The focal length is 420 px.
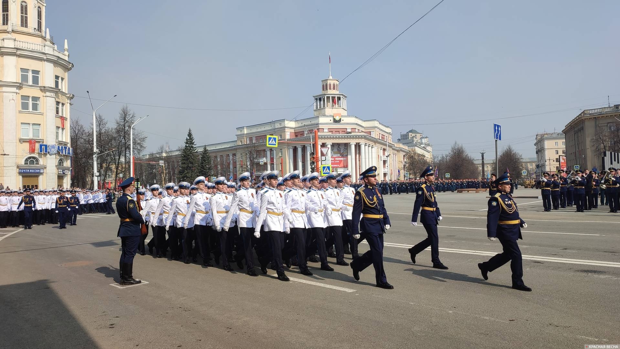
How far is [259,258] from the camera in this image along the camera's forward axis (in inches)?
349

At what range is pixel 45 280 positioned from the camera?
8258 millimetres

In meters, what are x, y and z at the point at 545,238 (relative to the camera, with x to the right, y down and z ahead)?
(6.46, 1.77, 11.41)

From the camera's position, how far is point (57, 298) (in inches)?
268

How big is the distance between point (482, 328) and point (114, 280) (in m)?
6.75

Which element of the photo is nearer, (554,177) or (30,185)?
(554,177)

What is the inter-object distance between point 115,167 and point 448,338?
64872 mm

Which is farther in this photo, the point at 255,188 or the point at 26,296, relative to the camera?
the point at 255,188

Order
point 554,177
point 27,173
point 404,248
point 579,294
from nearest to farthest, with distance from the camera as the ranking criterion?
point 579,294 < point 404,248 < point 554,177 < point 27,173

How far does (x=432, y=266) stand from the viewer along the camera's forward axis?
8.38 m

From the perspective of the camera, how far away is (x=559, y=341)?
14.3ft

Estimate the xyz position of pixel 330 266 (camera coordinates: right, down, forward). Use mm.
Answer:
(432, 1960, 8852)

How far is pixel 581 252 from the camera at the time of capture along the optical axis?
9.26 meters

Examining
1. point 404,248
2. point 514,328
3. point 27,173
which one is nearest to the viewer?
point 514,328

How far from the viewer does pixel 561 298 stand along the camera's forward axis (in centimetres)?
588

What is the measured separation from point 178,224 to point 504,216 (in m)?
7.56

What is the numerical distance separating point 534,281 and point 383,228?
2606 millimetres

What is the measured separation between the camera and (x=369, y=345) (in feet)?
14.4

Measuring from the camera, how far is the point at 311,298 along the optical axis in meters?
6.38

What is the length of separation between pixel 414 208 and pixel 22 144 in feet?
164

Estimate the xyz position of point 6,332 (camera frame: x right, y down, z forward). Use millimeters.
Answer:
(-3834, 1995, 5266)

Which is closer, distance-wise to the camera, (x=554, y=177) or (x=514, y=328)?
(x=514, y=328)

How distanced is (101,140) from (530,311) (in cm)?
5809
